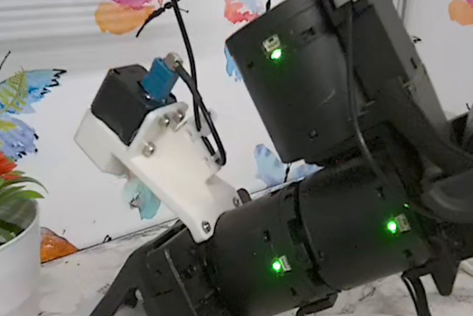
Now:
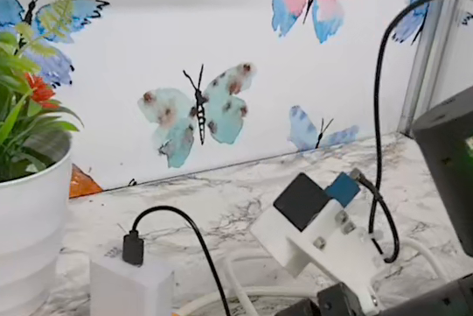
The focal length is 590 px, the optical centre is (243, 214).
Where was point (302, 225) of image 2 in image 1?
moved
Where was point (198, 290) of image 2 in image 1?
out of view
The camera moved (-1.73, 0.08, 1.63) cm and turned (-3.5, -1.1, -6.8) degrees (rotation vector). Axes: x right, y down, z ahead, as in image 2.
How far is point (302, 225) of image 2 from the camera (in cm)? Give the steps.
Same point in image 1: it moved, so can't triangulate
Depth by eye ≈ 29.8 cm
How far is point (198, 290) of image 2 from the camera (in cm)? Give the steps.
Same point in image 1: out of view, so can't triangulate
Depth by eye ≈ 47.5 cm
